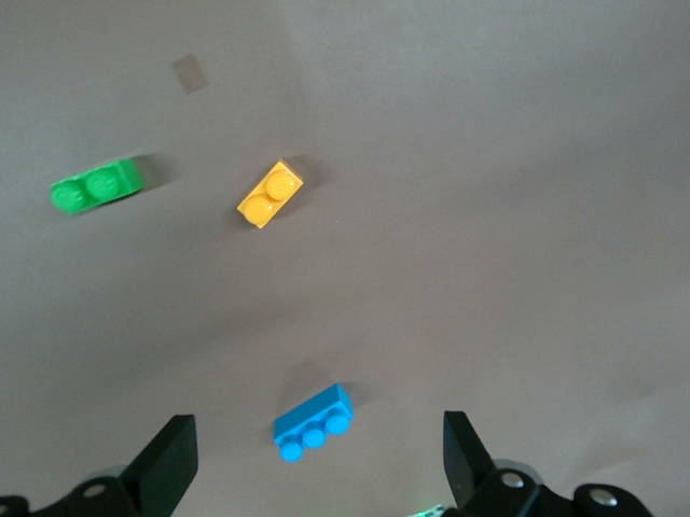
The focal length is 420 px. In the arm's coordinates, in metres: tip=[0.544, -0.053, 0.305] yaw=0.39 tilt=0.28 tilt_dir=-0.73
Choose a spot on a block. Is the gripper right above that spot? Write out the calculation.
Block: pixel (325, 415)
Going straight down, the gripper lands at: (303, 227)
Error right in the image ≈ 0.014 m
Error up in the image ≈ -0.219 m
Image right, in the arm's axes = (cos(yaw), sin(yaw)) = (cos(0.39), sin(0.39)) = (0.925, 0.380)
Image up, in the arm's axes = (-sin(yaw), cos(yaw)) = (-0.380, 0.925)
Move = error right · image right + error up · image up = 0.014 · (0.925, 0.380) + (-0.219) · (-0.380, 0.925) = (0.096, -0.197) m
New position = tip + move = (0.544, -0.053) + (0.096, -0.197) = (0.640, -0.250) m
Distance to move = √(0.096² + (-0.197)²) = 0.219 m
Lined up (within 0.02 m)? 0.219 ≥ 0.02, so no
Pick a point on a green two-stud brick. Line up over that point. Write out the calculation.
Green two-stud brick: pixel (115, 180)
Going straight down, the gripper lands at: (303, 227)
Error right in the image ≈ -0.164 m
Error up in the image ≈ 0.065 m
Image right, in the arm's axes = (cos(yaw), sin(yaw)) = (cos(0.39), sin(0.39)) = (0.925, 0.380)
Image up, in the arm's axes = (-sin(yaw), cos(yaw)) = (-0.380, 0.925)
Move = error right · image right + error up · image up = -0.164 · (0.925, 0.380) + 0.065 · (-0.380, 0.925) = (-0.176, -0.002) m
New position = tip + move = (0.544, -0.053) + (-0.176, -0.002) = (0.368, -0.055) m
Distance to move = √((-0.176)² + (-0.002)²) = 0.176 m
Already lined up (within 0.02 m)? 0.176 ≥ 0.02, so no
